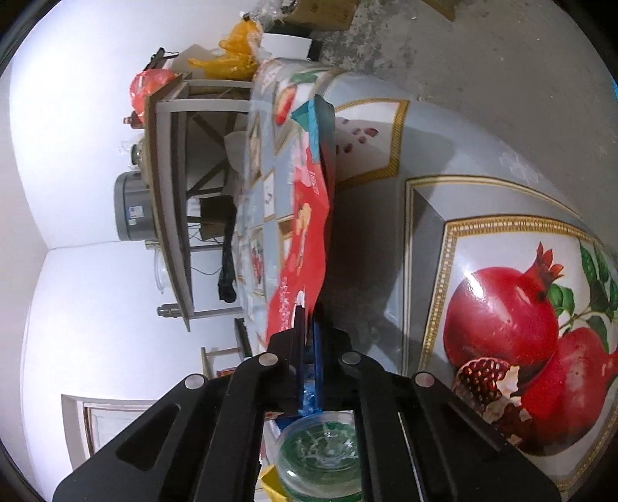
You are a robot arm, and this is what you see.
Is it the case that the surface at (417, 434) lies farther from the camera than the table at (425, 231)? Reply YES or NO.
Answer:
NO
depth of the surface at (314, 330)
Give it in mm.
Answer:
Looks like 97 mm.
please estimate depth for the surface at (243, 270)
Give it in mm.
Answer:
It's about 579 mm away.
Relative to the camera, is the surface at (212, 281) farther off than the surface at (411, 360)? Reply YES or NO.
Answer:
YES
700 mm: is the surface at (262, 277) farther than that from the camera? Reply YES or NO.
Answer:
NO
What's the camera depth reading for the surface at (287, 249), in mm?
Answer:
262 mm, roughly.
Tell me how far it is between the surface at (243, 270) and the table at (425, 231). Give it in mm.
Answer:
533 mm
